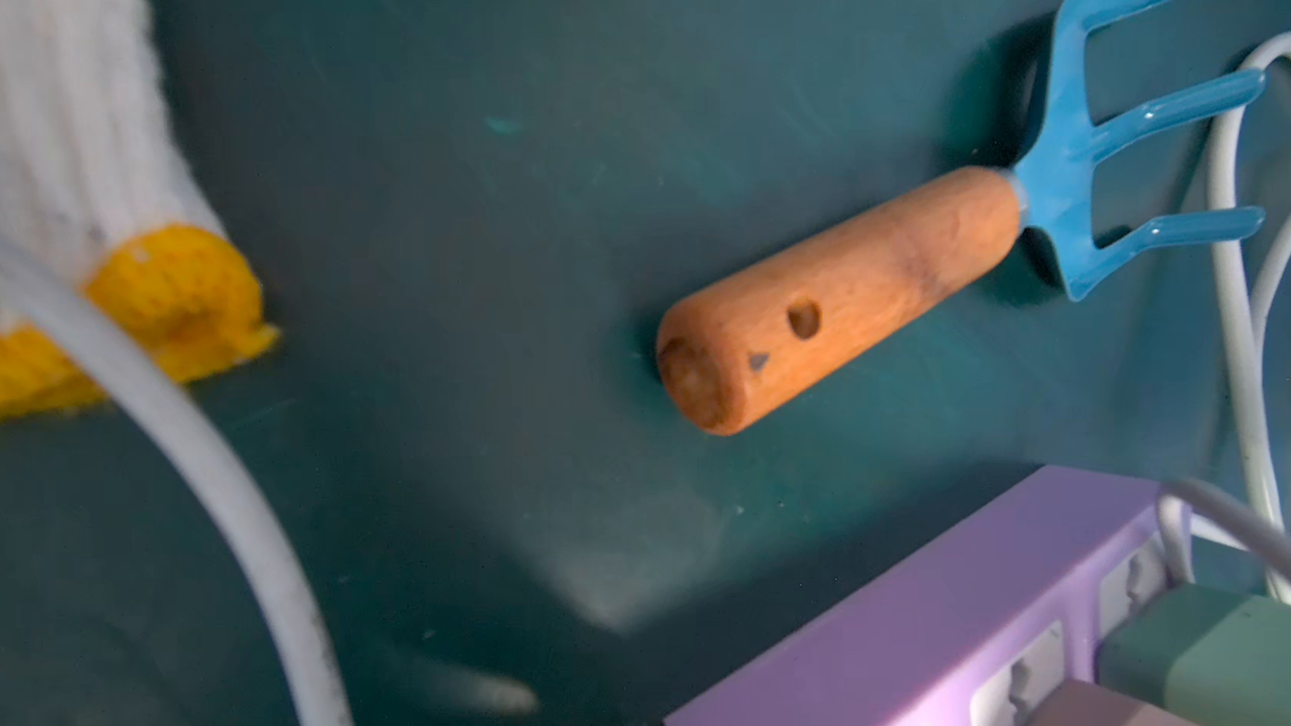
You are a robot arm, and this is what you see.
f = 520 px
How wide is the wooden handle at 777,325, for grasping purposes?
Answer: 20 mm
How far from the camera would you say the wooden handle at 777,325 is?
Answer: 80 mm
